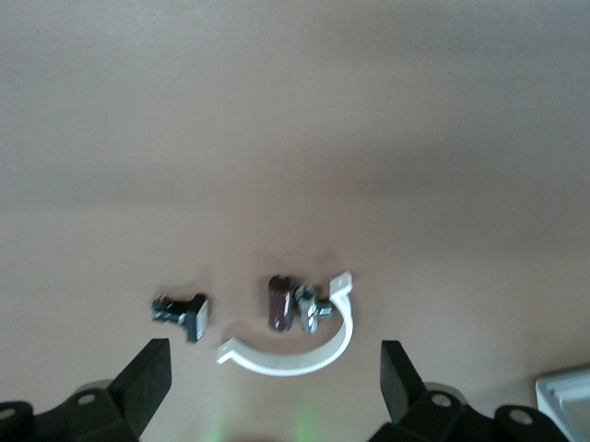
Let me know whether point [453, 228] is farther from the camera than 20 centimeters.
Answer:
yes
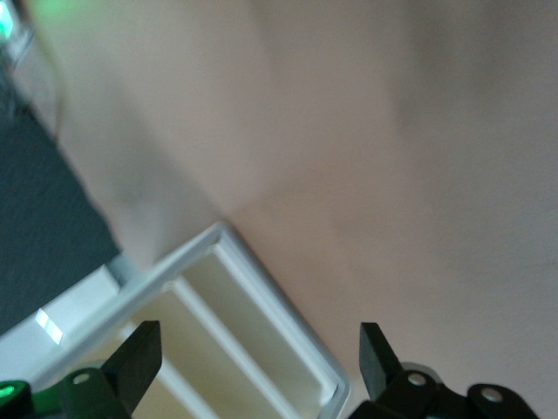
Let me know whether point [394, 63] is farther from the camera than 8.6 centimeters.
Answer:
yes
